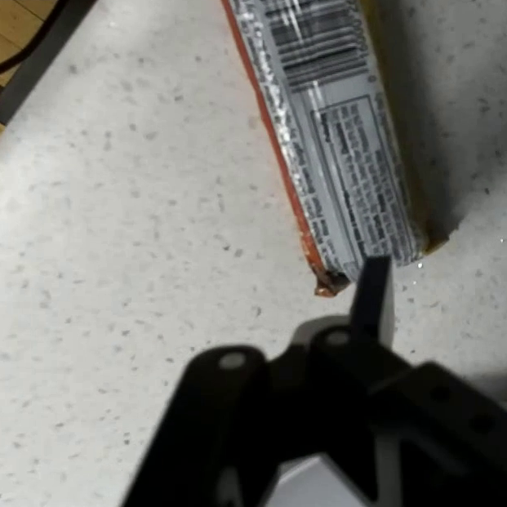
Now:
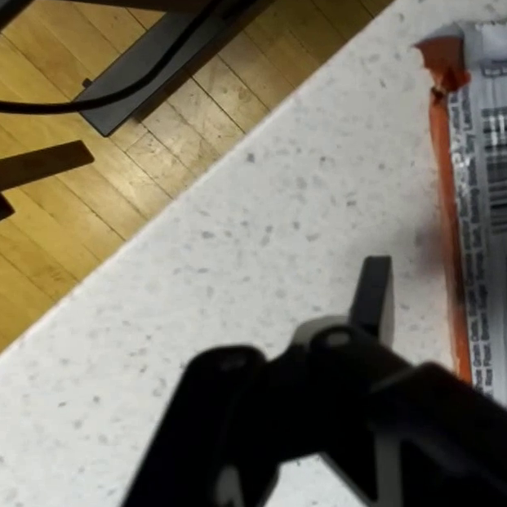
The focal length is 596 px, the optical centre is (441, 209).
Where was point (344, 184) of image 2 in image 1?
[167, 81]
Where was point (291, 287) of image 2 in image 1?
[144, 186]
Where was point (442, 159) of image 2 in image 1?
[234, 33]
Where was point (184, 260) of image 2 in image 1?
[36, 176]
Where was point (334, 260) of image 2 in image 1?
[177, 154]
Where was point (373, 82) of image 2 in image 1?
out of view
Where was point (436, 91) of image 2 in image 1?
out of view
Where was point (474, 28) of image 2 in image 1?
out of view
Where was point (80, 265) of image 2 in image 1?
hidden
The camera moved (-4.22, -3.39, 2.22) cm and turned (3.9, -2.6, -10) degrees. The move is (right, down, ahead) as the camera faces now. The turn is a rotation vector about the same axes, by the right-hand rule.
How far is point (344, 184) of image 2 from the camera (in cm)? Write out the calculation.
Match in image 1: (167, 81)
Lens distortion: small
Corrected for the turn = (167, 81) rotated by (-3.9, 2.6, 10) degrees = (225, 83)
Parallax in x = 225 - 344 = -119 px
Pixels from centre = 225 - 441 = -216 px
Depth = (focal length * move right - pixels from centre * move ahead) / parallax = (596 * (-4.22) - (-216) * 2.22) / (-119) = (-2515.12 - (-479.52)) / (-119) = -2035.6 / (-119) = 17.1 cm
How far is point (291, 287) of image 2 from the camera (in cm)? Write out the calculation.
Match in image 1: (144, 186)
Lens distortion: small
Corrected for the turn = (144, 186) rotated by (-3.9, 2.6, 10) degrees = (183, 179)
Parallax in x = 183 - 291 = -108 px
Pixels from centre = 183 - 441 = -258 px
Depth = (focal length * move right - pixels from centre * move ahead) / parallax = (596 * (-4.22) - (-258) * 2.22) / (-108) = (-2515.12 - (-572.76)) / (-108) = -1942.36 / (-108) = 18.0 cm
